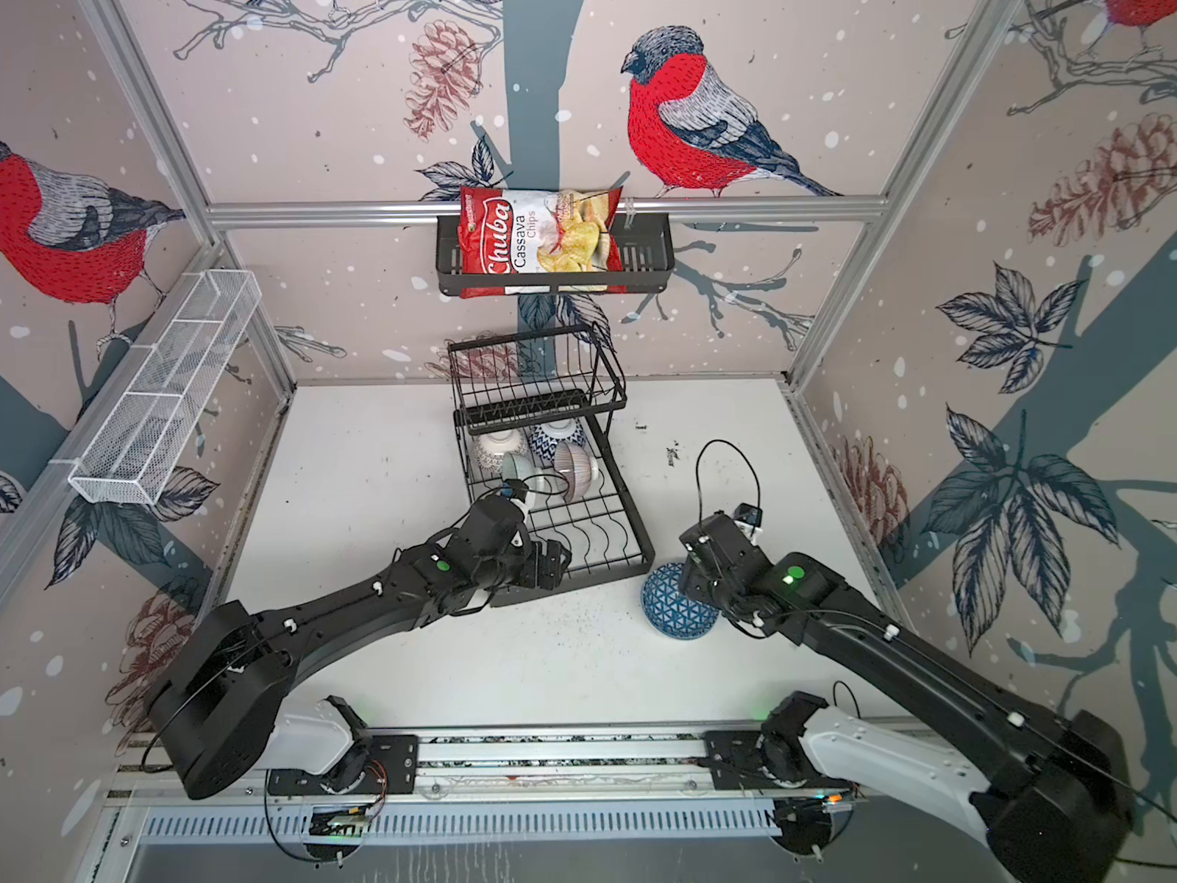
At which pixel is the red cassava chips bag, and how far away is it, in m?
(502, 231), 0.890 m
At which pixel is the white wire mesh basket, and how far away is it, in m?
(128, 454), 0.713 m
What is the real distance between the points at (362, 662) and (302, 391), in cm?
65.0
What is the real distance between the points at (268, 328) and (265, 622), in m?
0.845
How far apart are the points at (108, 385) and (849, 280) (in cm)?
127.4
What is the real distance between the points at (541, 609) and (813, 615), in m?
0.463
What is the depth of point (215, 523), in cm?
101.6
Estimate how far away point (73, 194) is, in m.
0.700
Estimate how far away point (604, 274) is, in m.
0.900
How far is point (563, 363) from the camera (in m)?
1.203
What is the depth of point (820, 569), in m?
0.563
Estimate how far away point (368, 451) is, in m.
1.115
